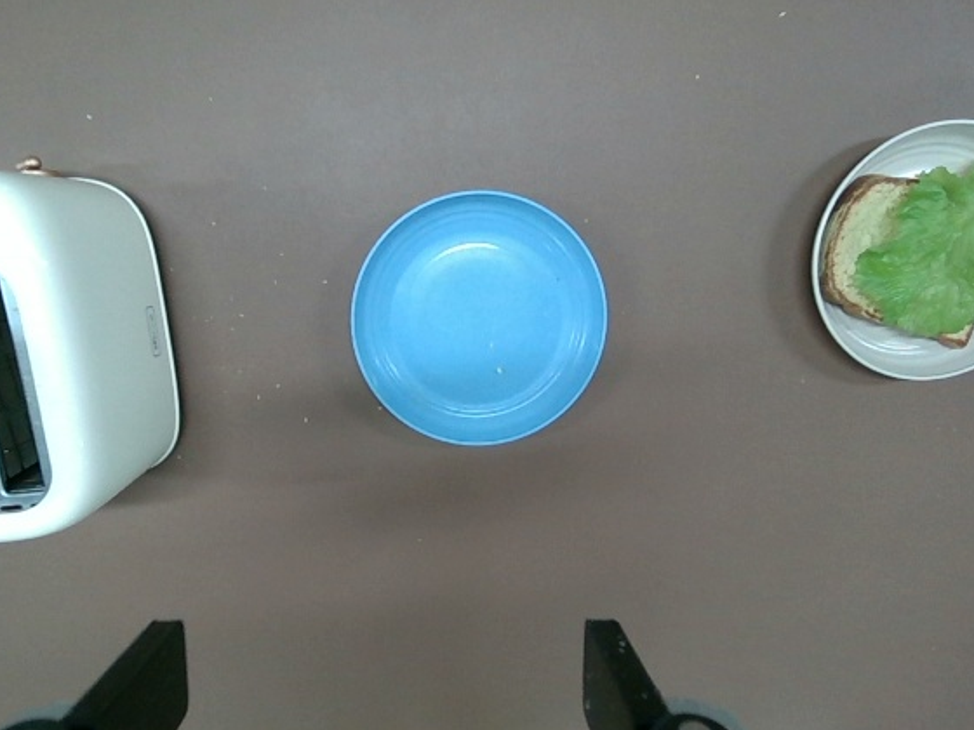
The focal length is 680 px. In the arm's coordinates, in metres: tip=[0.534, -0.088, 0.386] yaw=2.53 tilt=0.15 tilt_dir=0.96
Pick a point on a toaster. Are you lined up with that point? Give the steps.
Toaster: pixel (32, 263)
Where the gripper would land: (416, 343)
Error right in the image ~ -0.212 m
Error up in the image ~ 0.079 m
Image right, in the arm's axes = (cos(yaw), sin(yaw)) = (cos(2.53), sin(2.53)) = (-0.819, 0.574)
Image up, in the arm's axes = (-sin(yaw), cos(yaw)) = (-0.574, -0.819)
Move = error right * image right + error up * image up = -0.212 * (-0.819, 0.574) + 0.079 * (-0.574, -0.819) = (0.128, -0.186) m
Target = tip + move = (0.534, -0.088) + (0.128, -0.186) = (0.662, -0.274) m
Length of the move = sqrt(0.128**2 + (-0.186)**2) = 0.226 m
Lined up (within 0.02 m)? 0.226 >= 0.02, so no
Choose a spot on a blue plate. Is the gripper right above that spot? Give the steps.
Blue plate: pixel (480, 311)
Where the gripper would land: (416, 343)
Error right in the image ~ 0.051 m
Error up in the image ~ 0.025 m
Image right, in the arm's axes = (cos(yaw), sin(yaw)) = (cos(2.53), sin(2.53)) = (-0.819, 0.574)
Image up, in the arm's axes = (-sin(yaw), cos(yaw)) = (-0.574, -0.819)
Move = error right * image right + error up * image up = 0.051 * (-0.819, 0.574) + 0.025 * (-0.574, -0.819) = (-0.056, 0.009) m
Target = tip + move = (0.534, -0.088) + (-0.056, 0.009) = (0.478, -0.079) m
Length of the move = sqrt((-0.056)**2 + 0.009**2) = 0.057 m
Lined up (within 0.02 m)? 0.057 >= 0.02, so no
